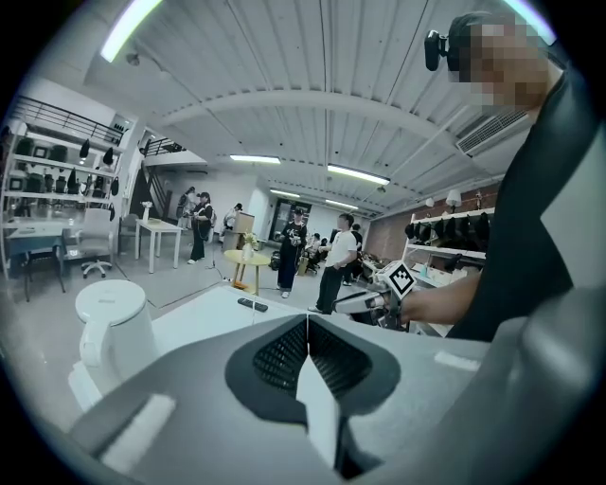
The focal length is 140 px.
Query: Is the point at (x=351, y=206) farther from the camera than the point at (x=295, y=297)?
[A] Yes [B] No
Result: [A] Yes
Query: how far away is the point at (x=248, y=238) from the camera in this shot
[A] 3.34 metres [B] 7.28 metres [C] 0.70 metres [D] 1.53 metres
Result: [D] 1.53 metres
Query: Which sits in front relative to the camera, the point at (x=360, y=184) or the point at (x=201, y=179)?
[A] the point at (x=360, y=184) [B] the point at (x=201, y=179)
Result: [A] the point at (x=360, y=184)
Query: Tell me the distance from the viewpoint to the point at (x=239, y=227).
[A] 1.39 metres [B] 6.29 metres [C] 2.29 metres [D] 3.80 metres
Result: [D] 3.80 metres
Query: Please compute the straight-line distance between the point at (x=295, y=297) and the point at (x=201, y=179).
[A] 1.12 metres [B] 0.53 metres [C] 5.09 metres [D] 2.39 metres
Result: [C] 5.09 metres
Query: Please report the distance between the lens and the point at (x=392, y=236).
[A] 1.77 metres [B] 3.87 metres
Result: [B] 3.87 metres
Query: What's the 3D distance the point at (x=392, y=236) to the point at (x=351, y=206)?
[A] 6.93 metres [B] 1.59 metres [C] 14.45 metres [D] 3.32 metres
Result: [B] 1.59 metres
